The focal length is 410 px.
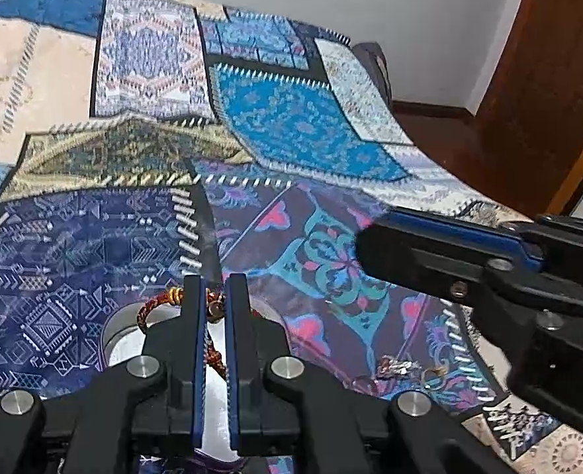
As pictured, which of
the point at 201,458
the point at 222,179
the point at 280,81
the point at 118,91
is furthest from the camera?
the point at 280,81

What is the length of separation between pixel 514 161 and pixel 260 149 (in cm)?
188.8

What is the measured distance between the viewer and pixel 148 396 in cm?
7.5

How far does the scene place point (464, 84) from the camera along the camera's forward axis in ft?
6.670

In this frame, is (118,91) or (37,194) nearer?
(37,194)

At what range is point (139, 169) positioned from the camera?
301 millimetres

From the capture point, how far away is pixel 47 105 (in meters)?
0.413

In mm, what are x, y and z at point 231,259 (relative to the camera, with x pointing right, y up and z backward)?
(-39, -15, -268)

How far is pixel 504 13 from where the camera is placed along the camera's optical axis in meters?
1.732

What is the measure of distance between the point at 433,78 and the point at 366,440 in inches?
84.68

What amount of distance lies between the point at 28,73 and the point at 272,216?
0.396 m

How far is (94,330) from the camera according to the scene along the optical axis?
0.683 feet

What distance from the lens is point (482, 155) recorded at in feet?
6.662

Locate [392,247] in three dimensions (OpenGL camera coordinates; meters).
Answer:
(0.030, -0.003, -0.119)

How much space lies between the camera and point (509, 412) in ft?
0.844

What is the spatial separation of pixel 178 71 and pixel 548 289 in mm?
574

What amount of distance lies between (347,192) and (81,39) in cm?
45.0

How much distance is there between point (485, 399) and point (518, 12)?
2.149 meters

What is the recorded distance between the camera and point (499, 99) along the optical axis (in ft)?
6.265

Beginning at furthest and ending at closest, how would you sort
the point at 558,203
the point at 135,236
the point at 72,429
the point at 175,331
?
the point at 558,203 → the point at 135,236 → the point at 175,331 → the point at 72,429

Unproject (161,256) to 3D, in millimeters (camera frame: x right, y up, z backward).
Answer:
(-83, -14, -252)

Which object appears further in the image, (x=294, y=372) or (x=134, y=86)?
(x=134, y=86)

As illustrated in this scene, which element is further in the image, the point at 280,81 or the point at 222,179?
the point at 280,81
